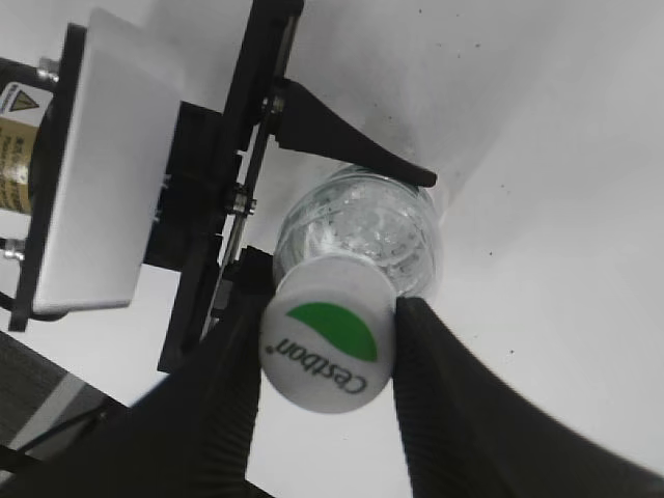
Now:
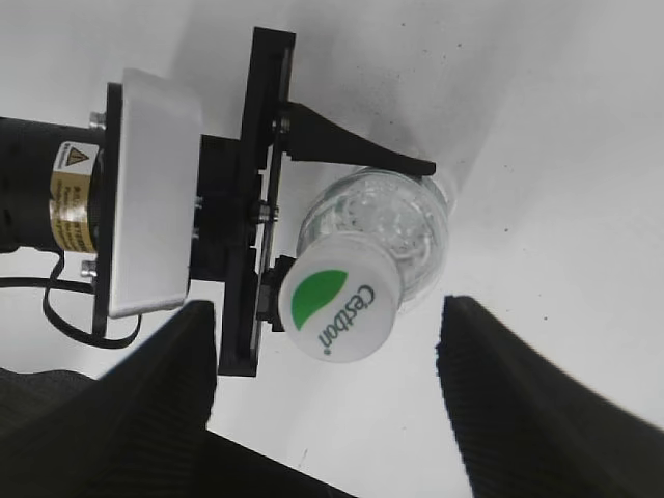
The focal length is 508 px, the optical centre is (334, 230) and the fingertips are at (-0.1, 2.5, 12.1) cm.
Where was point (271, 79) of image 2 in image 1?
[268, 48]
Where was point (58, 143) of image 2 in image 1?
[5, 83]
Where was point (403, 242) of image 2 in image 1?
[392, 262]
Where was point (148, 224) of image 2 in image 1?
[98, 207]
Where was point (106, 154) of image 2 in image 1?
[55, 111]
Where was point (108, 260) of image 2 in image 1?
[41, 242]
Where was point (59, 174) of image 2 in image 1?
[1, 120]
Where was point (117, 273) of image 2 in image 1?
[50, 260]
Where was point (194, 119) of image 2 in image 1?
[172, 87]
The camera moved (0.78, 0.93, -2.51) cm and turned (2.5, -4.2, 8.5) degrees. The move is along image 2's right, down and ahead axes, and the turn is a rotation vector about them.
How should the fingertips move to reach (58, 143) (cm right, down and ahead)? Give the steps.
Match in image 1: (5, 83)
Lens distortion: small
Corrected for the turn = (5, 83) rotated by (-2.5, 4.2, -8.5) degrees = (43, 157)
Parallax in x = 43 − 58 = -15 px
Pixels from centre = 43 − 334 = -291 px
Depth = (focal length × move right − pixels from centre × move ahead) / parallax = (508 × 0.78 − (-291) × (-2.51)) / (-15) = (396.24 − 730.41) / (-15) = -334.17 / (-15) = 22.3 cm
Right of the camera = (x − centre x) × depth / focal length = (58 − 334) × 22.3 / 508 = -12.1 cm
Down from the camera = (y − centre y) × depth / focal length = (143 − 230) × 22.3 / 508 = -3.8 cm
From the fingertips = (right, down, depth) − fingertips = (-12.1, -3.8, 22.3) − (-0.1, 2.5, 12.1) = (-12.0, -6.3, 10.2) cm
Between the fingers? no
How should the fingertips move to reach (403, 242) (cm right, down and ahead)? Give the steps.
Match in image 1: (392, 262)
Lens distortion: small
Corrected for the turn = (392, 262) rotated by (-2.5, 4.2, -8.5) degrees = (436, 273)
Parallax in x = 436 − 403 = 33 px
Pixels from centre = 436 − 334 = 102 px
Depth = (focal length × move right − pixels from centre × move ahead) / parallax = (508 × 0.78 − 102 × (-2.51)) / 33 = (396.24 − (-256.02)) / 33 = 652.26 / 33 = 19.8 cm
Right of the camera = (x − centre x) × depth / focal length = (403 − 334) × 19.8 / 508 = 2.7 cm
Down from the camera = (y − centre y) × depth / focal length = (242 − 230) × 19.8 / 508 = 0.5 cm
From the fingertips = (right, down, depth) − fingertips = (2.7, 0.5, 19.8) − (-0.1, 2.5, 12.1) = (2.8, -2.0, 7.7) cm
Between the fingers? no
